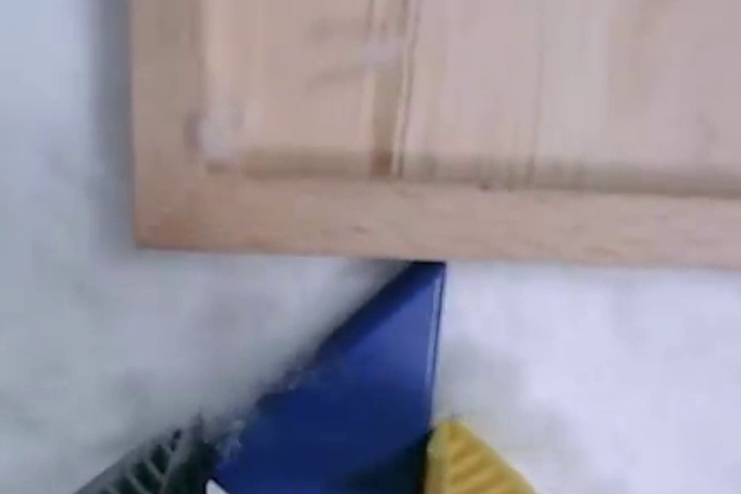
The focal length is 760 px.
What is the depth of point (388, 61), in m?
0.106
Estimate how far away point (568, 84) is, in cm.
10.5
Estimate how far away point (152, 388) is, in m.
0.123
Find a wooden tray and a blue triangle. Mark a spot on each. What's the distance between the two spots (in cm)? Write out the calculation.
Wooden tray: pixel (417, 84), depth ≈ 10.6 cm
Blue triangle: pixel (323, 464), depth ≈ 11.9 cm
Gap across the image ≈ 5.7 cm
Depth gap = 11.9 - 10.6 = 1.3 cm
Total distance = √(gap across the image² + depth gap²) = √(5.7² + 1.3²) = 5.8 cm
